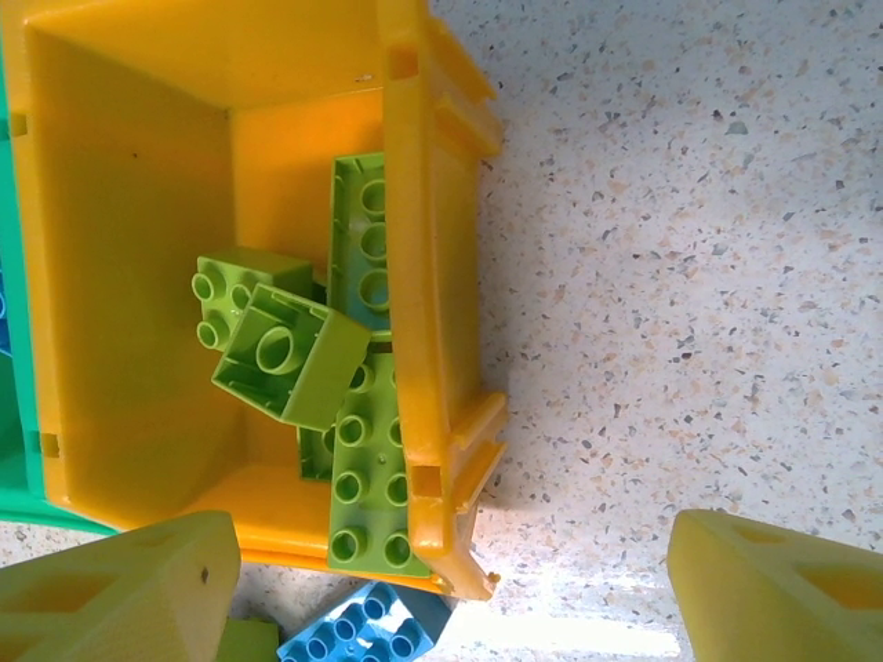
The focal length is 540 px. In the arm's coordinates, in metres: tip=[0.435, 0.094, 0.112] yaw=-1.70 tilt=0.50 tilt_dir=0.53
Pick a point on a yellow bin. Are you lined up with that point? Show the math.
Yellow bin: at (415, 206)
Spot straight below the gripper: (541, 417)
Error right in the picture: about -0.015 m
Error up in the picture: about 0.061 m
Picture right, in the arm's axes = (cos(yaw), sin(yaw)) = (cos(-1.70), sin(-1.70)) = (-0.129, -0.992)
Picture up, in the arm's axes = (-sin(yaw), cos(yaw)) = (0.992, -0.129)
Move = error right * picture right + error up * picture up = -0.015 * (-0.129, -0.992) + 0.061 * (0.992, -0.129) = (0.062, 0.007) m
Goal = tip + move = (0.435, 0.094) + (0.062, 0.007) = (0.497, 0.101) m
Distance to move = sqrt(0.062^2 + 0.007^2) = 0.062 m
Lined up (within 0.02 m)? 0.062 >= 0.02, so no
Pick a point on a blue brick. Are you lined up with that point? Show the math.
Blue brick: at (359, 635)
Spot straight below the gripper: (541, 417)
Error right in the picture: about -0.064 m
Error up in the picture: about -0.083 m
Picture right, in the arm's axes = (cos(yaw), sin(yaw)) = (cos(-1.70), sin(-1.70)) = (-0.129, -0.992)
Picture up, in the arm's axes = (-sin(yaw), cos(yaw)) = (0.992, -0.129)
Move = error right * picture right + error up * picture up = -0.064 * (-0.129, -0.992) + (-0.083) * (0.992, -0.129) = (-0.074, 0.074) m
Goal = tip + move = (0.435, 0.094) + (-0.074, 0.074) = (0.361, 0.168) m
Distance to move = sqrt((-0.074)^2 + 0.074^2) = 0.105 m
Lined up (within 0.02 m)? 0.105 >= 0.02, so no
